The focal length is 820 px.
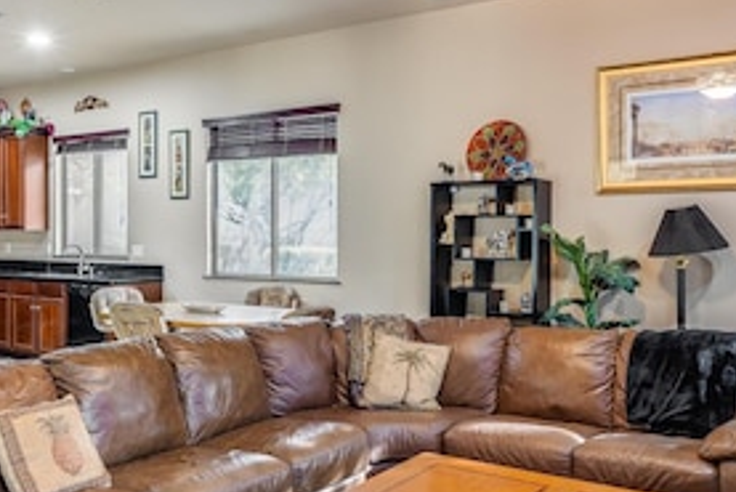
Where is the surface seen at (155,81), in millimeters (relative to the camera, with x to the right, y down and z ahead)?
(-2003, -1547, 7563)

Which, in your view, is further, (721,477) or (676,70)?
(676,70)

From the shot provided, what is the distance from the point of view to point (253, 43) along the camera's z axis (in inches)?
269

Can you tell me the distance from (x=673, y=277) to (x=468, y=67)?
1989 mm

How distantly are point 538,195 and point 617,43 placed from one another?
42.1 inches

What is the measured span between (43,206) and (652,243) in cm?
631

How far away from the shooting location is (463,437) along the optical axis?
3801mm

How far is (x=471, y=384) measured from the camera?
430 cm

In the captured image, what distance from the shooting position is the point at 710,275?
4.97m

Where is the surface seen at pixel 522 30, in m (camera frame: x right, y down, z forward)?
(1.03, -1.46, 5.58)

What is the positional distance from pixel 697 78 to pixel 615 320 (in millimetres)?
1537

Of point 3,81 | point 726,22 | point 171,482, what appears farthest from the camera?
point 3,81

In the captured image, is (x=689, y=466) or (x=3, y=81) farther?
(x=3, y=81)

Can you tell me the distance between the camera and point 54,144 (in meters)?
8.49

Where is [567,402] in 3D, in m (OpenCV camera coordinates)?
(0.97, 0.77, 4.10)

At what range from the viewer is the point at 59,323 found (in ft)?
25.2

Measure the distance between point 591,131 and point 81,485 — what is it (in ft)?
12.7

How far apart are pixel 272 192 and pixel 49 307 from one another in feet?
8.60

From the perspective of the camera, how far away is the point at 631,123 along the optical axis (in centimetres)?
520

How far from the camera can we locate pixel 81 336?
767 centimetres

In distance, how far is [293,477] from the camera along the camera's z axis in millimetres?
3242

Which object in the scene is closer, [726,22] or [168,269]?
[726,22]

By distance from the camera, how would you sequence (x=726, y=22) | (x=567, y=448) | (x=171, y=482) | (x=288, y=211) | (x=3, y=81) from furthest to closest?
(x=3, y=81)
(x=288, y=211)
(x=726, y=22)
(x=567, y=448)
(x=171, y=482)
